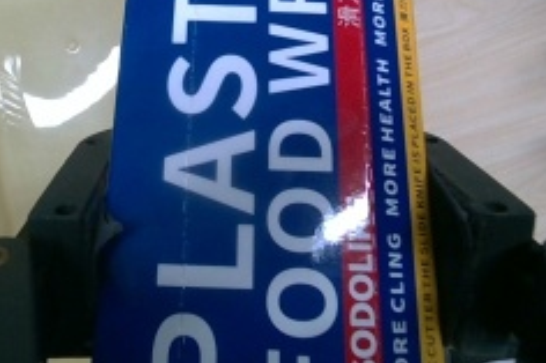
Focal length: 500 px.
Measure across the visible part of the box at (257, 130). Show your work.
True span ≈ 5.4 cm
Edge pixels: (115, 131), (422, 129)
Apparent span = √((422 − 115)² + (131 − 129)²) = 307 px
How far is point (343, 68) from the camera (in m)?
0.090
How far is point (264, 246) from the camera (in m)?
0.081
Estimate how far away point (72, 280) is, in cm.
7.4
